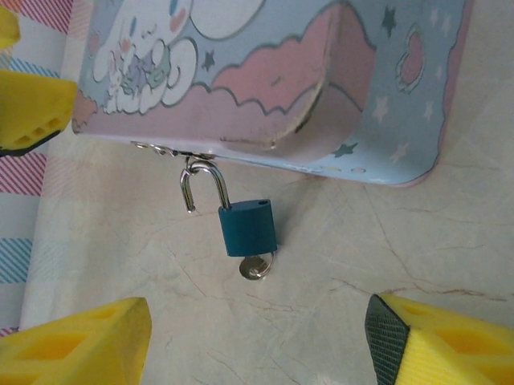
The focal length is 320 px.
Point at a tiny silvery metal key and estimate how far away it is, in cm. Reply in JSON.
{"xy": [257, 267], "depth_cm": 16.2}
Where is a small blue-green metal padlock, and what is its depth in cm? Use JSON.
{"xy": [247, 228], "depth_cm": 14.1}
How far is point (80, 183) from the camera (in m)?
0.411
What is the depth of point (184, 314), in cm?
20.5
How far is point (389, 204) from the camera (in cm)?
11.9
